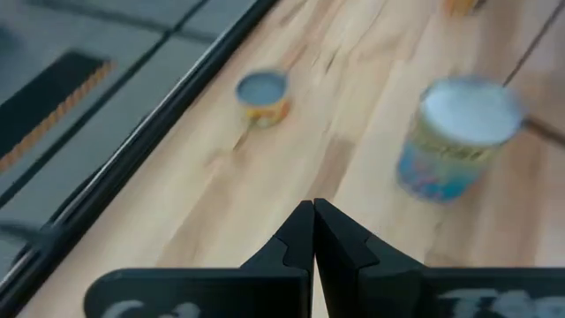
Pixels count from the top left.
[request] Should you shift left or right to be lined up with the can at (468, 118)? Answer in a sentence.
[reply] Relative to my fingers, the can at (468, 118) is on my right.
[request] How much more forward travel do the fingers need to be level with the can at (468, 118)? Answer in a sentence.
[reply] Ignoring sideways offset, the can at (468, 118) is ahead of the fingertips along the gripper's axis by 10.6cm.
